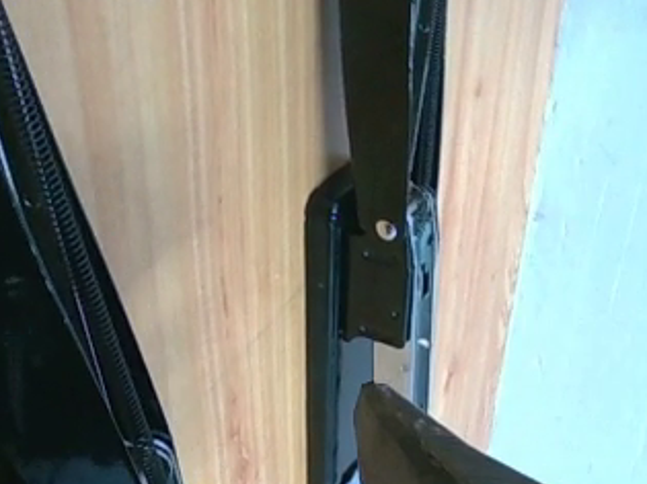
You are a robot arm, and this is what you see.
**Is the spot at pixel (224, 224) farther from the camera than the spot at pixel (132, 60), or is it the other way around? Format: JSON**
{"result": "spot at pixel (224, 224)"}

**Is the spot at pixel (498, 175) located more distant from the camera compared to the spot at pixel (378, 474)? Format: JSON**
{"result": true}

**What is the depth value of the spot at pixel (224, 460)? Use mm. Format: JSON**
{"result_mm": 228}

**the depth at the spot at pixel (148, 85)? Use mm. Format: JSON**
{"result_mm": 159}

